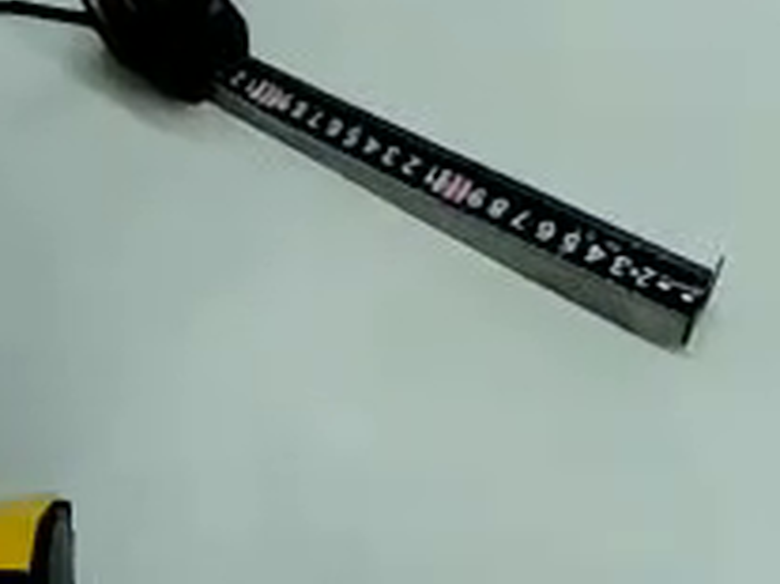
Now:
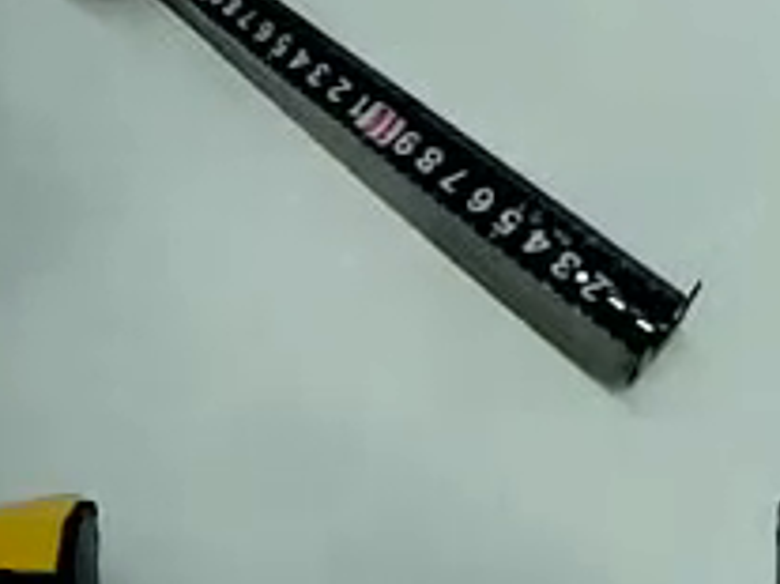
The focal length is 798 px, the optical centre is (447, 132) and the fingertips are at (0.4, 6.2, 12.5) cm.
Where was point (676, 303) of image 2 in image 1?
[707, 277]
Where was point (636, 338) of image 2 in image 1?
[684, 306]
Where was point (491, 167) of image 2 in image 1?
[548, 204]
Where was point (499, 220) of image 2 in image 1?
[563, 243]
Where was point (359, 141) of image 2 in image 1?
[440, 203]
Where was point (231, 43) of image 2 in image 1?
[306, 140]
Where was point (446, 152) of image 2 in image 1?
[510, 199]
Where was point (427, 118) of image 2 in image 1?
[489, 176]
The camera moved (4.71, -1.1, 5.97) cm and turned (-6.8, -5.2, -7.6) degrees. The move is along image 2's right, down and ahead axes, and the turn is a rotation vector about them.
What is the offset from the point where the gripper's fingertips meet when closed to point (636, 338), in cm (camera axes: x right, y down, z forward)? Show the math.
Match in image 1: (684, 306)
Lens distortion: small
With the camera's turn undone = (684, 306) rotated by (6.8, 5.2, 7.6) degrees = (740, 247)
Shift in x = 740 − 636 = 104 px
Pixels from centre = 740 − 447 = 293 px
Depth = (focal length × move right − pixels from centre × move ahead) / shift = (798 × 4.71 − 293 × 5.97) / 104 = (3758.58 − 1749.21) / 104 = 2009.37 / 104 = 19.3 cm
Right of the camera ≈ 4.8 cm
Down from the camera ≈ 5.2 cm
From the fingertips = (right, down, depth) − fingertips = (4.8, 5.2, 19.3) − (0.4, 6.2, 12.5) = (4.4, -1.0, 6.8) cm
Would closing now pinch that exact spot? no
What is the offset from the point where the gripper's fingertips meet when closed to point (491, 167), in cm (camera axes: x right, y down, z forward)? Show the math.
Match in image 1: (548, 204)
Lens distortion: small
With the camera's turn undone = (548, 204) rotated by (6.8, 5.2, 7.6) degrees = (618, 127)
Shift in x = 618 − 491 = 127 px
Pixels from centre = 618 − 447 = 171 px
Depth = (focal length × move right − pixels from centre × move ahead) / shift = (798 × 4.71 − 171 × 5.97) / 127 = (3758.58 − 1020.87) / 127 = 2737.71 / 127 = 21.6 cm
Right of the camera = (x − centre x) × depth / focal length = (491 − 447) × 21.6 / 798 = 1.2 cm
Down from the camera = (y − centre y) × depth / focal length = (167 − 132) × 21.6 / 798 = 0.9 cm
From the fingertips = (right, down, depth) − fingertips = (1.2, 0.9, 21.6) − (0.4, 6.2, 12.5) = (0.8, -5.3, 9.1) cm
Would closing now pinch that exact spot? no
